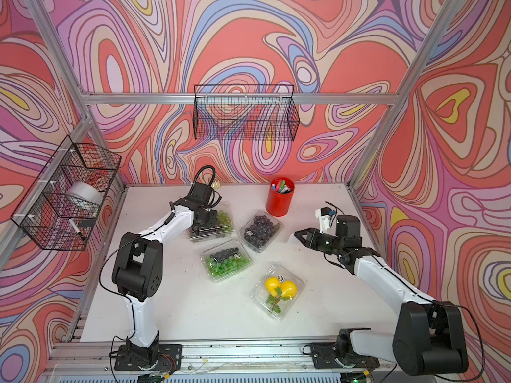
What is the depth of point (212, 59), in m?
0.831
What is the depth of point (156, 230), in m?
0.564
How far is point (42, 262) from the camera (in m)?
0.739
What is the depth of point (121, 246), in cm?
52.3
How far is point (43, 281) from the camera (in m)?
0.743
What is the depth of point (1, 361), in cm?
59.6
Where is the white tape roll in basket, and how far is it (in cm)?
(86, 192), 75.4 cm
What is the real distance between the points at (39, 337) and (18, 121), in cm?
62.0
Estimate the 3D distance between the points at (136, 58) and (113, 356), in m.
0.976
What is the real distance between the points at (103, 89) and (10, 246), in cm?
61.7
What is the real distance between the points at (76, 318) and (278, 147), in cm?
106.2
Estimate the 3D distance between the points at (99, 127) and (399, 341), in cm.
117.7
